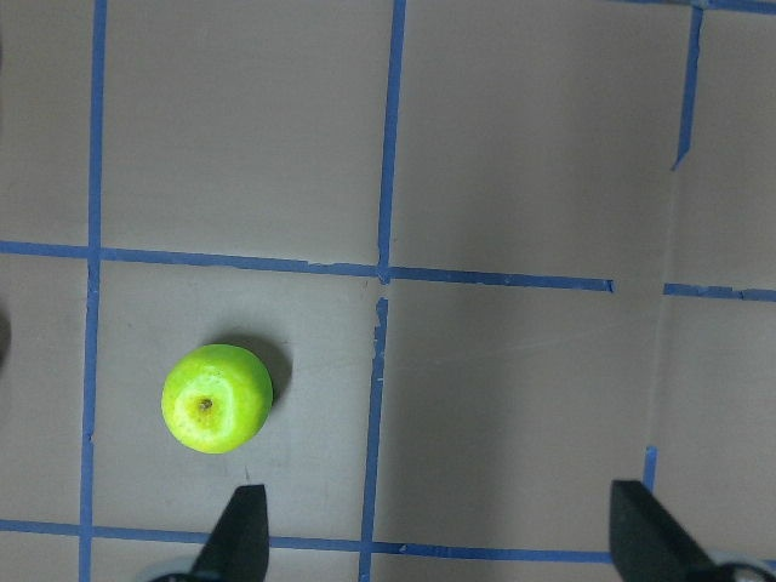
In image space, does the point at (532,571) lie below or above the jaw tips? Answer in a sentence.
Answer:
In the 2D image, the point at (532,571) is below the jaw tips.
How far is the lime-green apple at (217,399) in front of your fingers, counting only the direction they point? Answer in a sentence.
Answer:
The approach-axis offset between the TCP and the lime-green apple at (217,399) is 24.7 cm.
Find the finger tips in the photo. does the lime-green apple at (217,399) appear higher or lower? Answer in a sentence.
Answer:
The lime-green apple at (217,399) is higher in the photo.
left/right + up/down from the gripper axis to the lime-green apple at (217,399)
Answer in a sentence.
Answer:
The in-plane displacement from the gripper axis to the lime-green apple at (217,399) amounts to 14.2 cm to the left and 4.9 cm down.
